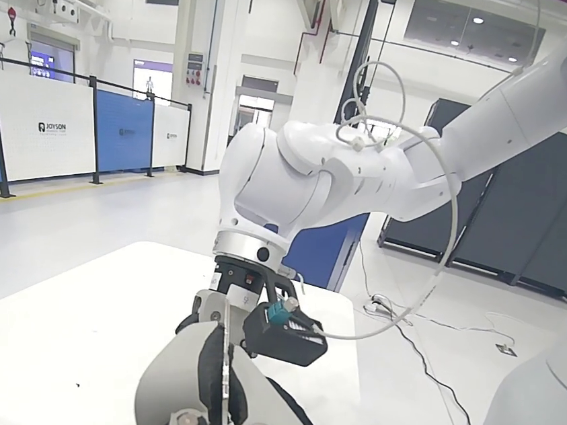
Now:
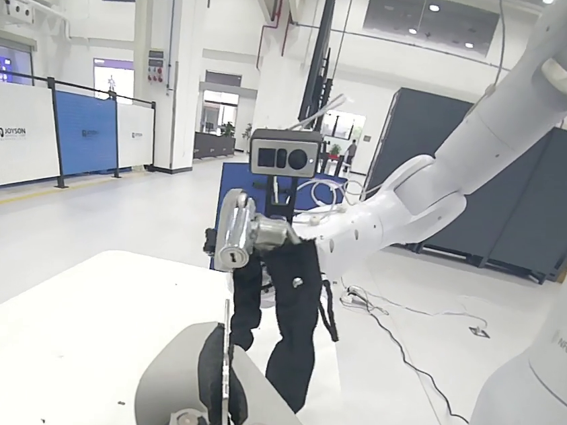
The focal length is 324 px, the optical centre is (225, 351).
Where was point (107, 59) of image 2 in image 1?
[147, 61]
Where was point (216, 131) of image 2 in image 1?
hidden
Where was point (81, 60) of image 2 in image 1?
[122, 61]
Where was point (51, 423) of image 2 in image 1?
[85, 387]
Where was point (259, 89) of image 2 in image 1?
[295, 95]
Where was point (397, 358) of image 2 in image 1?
[418, 370]
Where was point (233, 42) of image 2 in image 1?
[271, 47]
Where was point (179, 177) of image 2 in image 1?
[210, 179]
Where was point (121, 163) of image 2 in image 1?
[154, 163]
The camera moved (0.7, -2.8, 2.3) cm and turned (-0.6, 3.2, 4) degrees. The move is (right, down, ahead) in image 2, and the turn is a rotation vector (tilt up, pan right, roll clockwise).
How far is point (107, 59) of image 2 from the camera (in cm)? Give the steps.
Match in image 1: (147, 61)
Lens distortion: too large to triangulate
Depth ≈ 479.4 cm
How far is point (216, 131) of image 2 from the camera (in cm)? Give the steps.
Match in image 1: hidden, so can't triangulate
Depth ≈ 623.4 cm
